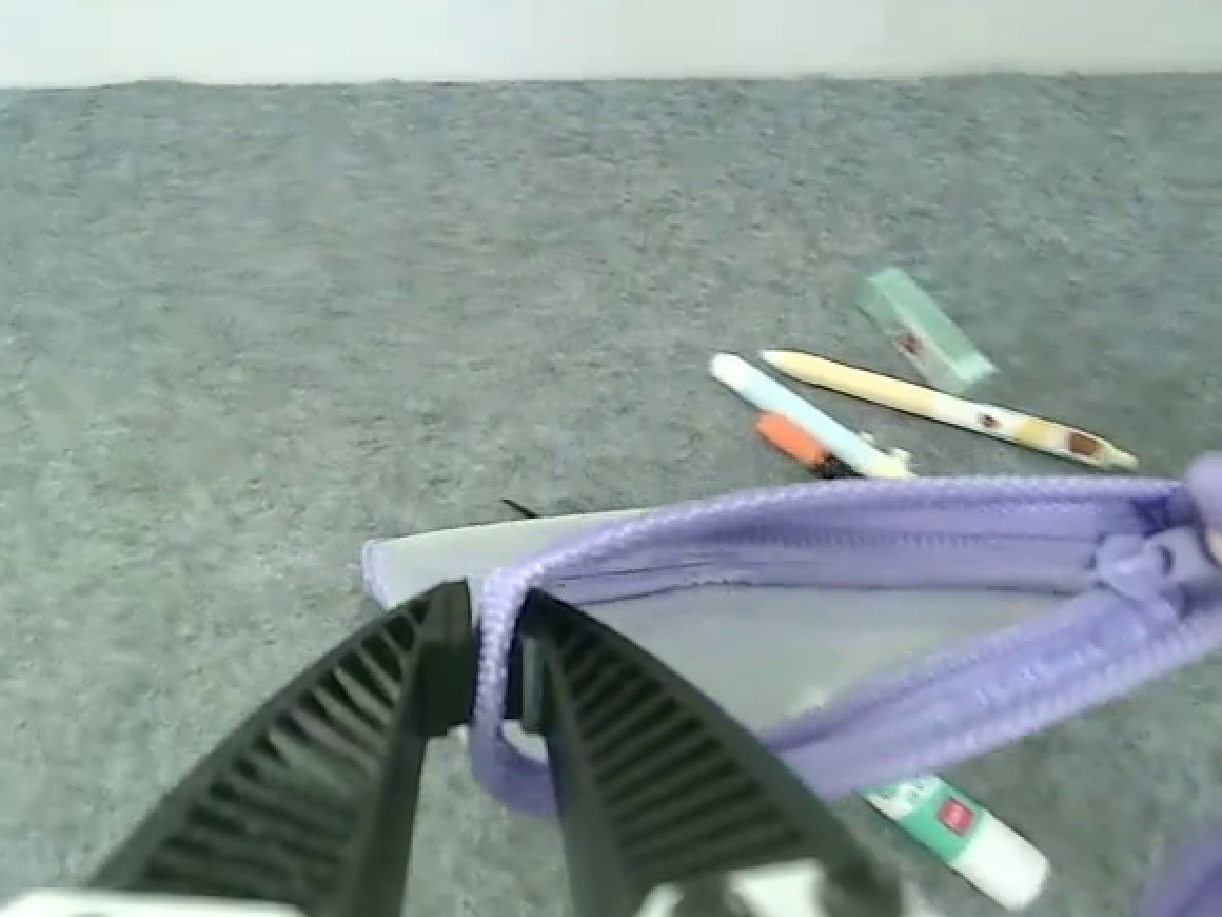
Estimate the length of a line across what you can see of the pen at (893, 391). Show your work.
Actual size ≈ 14.0 cm
Opposite edges: (761, 354), (1136, 461)
Size in the image = sqrt((1136 - 761)^2 + (461 - 354)^2) = 390 px
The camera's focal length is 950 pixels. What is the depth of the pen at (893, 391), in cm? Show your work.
Depth = focal length * actual size / size in the image = 950 * 14.0 / 390 = 34.1 cm
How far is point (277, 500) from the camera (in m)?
0.31
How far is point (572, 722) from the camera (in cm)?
10.5
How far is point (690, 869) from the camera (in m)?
0.08
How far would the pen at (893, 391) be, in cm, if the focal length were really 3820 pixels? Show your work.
Depth = focal length * actual size / size in the image = 3820 * 14.0 / 390 = 137.1 cm
